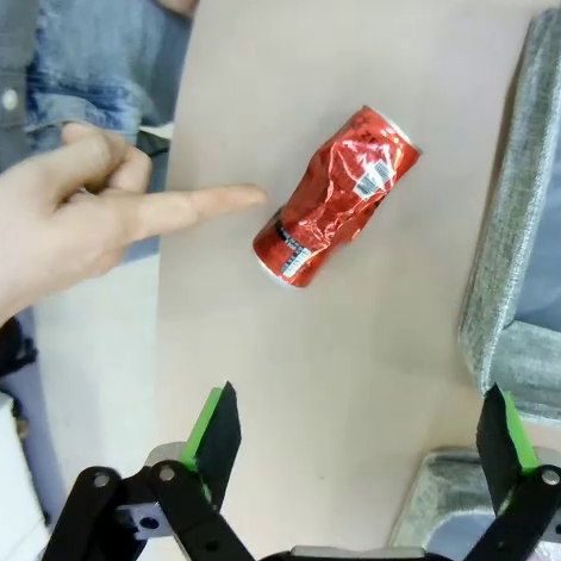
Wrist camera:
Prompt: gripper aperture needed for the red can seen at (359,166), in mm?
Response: roughly 52 millimeters

